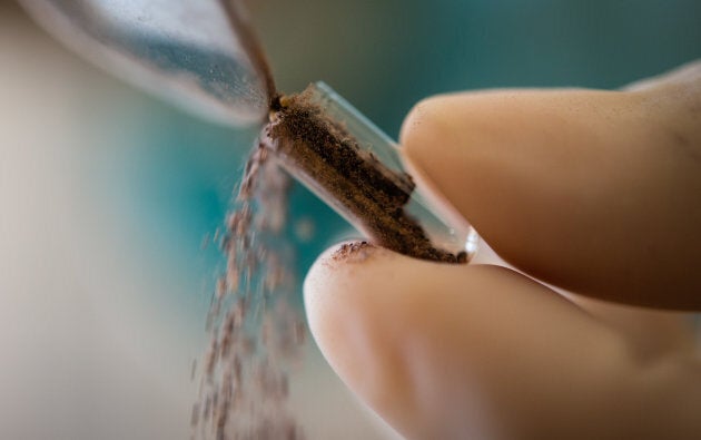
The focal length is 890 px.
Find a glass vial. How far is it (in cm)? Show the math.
Location: (359, 174)
Endpoints: (277, 103), (466, 261)
Size in the image = sqrt((466 - 277)^2 + (261 - 103)^2) = 246 px
True size: about 2.1 cm
Distance = focal length * true size / size in the image = 890 * 2.1 / 246 = 7.6 cm
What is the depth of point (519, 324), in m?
0.071
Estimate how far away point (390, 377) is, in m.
0.073
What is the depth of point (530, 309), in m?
0.071
